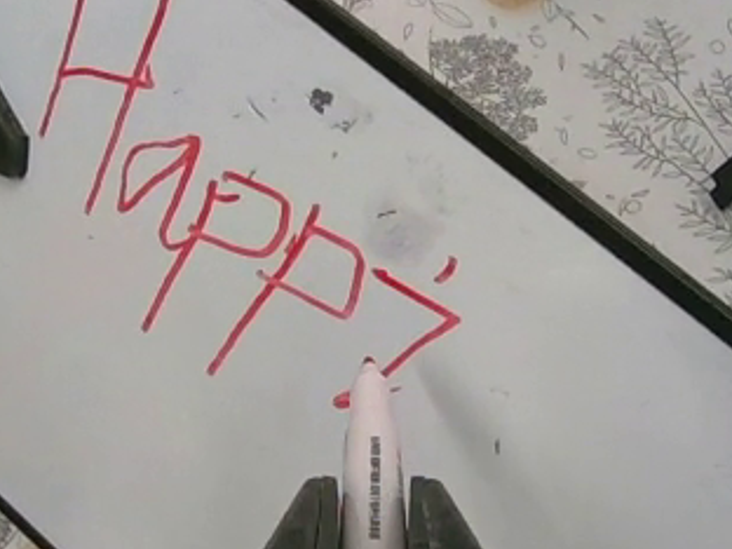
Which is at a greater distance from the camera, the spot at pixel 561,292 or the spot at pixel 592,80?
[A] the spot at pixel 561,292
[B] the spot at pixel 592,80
B
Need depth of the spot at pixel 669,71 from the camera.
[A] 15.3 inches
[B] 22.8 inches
A
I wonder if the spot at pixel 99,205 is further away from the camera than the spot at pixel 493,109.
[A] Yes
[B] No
B
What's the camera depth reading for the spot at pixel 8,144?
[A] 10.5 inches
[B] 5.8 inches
A
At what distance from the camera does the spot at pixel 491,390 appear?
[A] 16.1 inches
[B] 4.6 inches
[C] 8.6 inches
C
